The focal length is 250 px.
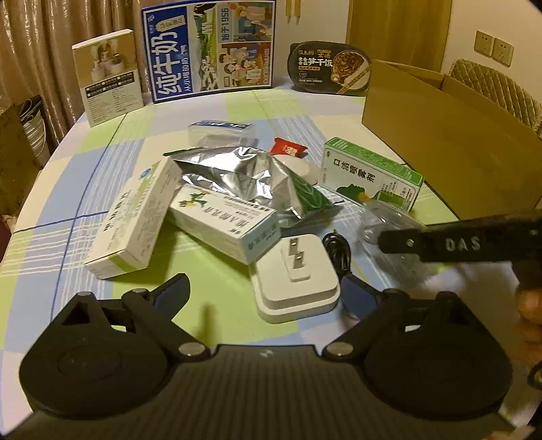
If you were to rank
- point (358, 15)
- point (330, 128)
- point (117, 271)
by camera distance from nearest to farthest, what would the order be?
1. point (117, 271)
2. point (330, 128)
3. point (358, 15)

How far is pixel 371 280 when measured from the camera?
199 millimetres

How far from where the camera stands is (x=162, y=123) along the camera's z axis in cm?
40.5

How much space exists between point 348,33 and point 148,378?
2.684ft

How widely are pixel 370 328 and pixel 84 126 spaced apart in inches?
23.34

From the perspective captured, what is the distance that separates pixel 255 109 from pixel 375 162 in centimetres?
28.9

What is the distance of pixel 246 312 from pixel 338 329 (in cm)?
7.0

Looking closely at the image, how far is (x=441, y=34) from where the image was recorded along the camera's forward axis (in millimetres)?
597

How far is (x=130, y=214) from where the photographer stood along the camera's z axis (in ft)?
0.618

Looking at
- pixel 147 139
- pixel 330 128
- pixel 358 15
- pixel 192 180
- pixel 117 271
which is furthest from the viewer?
pixel 358 15

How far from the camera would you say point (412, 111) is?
290mm

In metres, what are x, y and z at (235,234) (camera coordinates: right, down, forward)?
(-0.020, 0.013, 0.164)

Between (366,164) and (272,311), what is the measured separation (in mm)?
168

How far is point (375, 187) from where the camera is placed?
0.245 meters

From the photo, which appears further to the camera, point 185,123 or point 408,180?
point 185,123

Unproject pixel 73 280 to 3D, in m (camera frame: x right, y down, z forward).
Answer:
(-0.187, 0.063, 0.185)

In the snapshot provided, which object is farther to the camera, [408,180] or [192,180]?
[192,180]

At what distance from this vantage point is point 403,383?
0.139 ft

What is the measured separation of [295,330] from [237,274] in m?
0.067

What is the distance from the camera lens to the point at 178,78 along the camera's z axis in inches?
17.93

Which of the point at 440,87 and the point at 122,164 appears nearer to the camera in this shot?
the point at 122,164

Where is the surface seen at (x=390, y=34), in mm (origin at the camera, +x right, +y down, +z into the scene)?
(398, -580, 582)

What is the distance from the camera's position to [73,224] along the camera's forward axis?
0.767 ft
